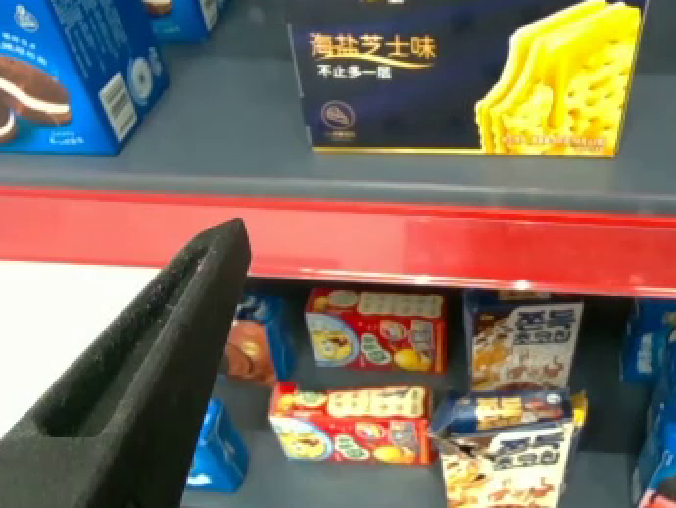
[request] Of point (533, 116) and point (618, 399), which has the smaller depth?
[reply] point (533, 116)
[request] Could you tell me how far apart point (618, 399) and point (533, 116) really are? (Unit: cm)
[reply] 45.2
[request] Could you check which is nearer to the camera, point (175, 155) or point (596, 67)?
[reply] point (596, 67)
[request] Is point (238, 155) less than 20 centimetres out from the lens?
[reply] no
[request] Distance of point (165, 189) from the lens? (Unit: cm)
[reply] 33.8
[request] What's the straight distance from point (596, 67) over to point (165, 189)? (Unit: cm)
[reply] 21.5
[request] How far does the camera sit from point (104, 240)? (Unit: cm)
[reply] 34.1
